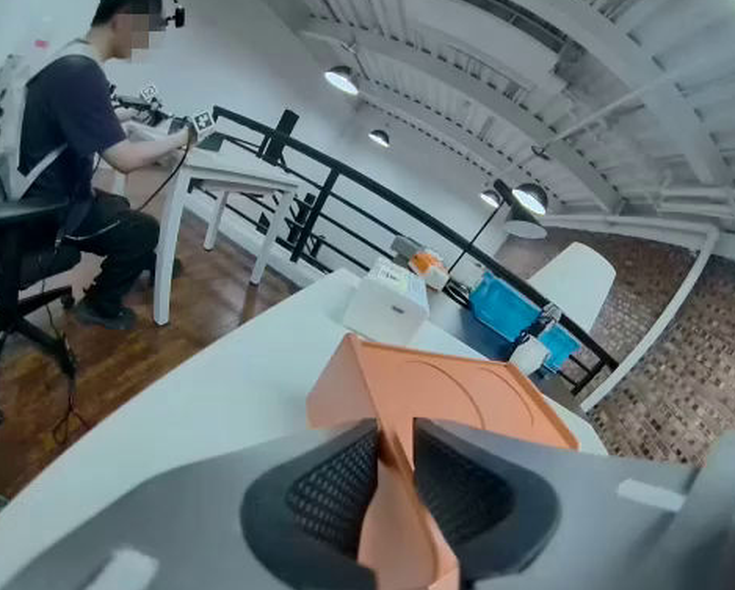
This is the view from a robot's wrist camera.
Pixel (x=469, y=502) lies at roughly 6.3 centimeters from the camera.
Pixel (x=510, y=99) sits 209.1 centimeters from the camera.
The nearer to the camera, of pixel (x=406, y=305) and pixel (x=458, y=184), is pixel (x=406, y=305).
